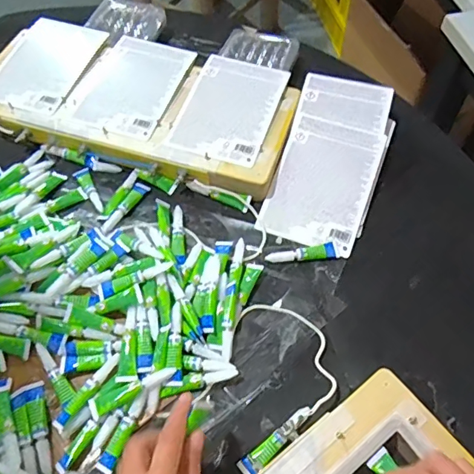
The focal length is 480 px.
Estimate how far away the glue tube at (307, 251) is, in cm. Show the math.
Endpoints: (265, 256), (338, 249)
True size ≈ 8.3 cm
Apparent size = sqrt((338 - 265)^2 + (256 - 249)^2) = 73 px
Distance = focal length * true size / apparent size = 480 * 8.3 / 73 = 54.6 cm
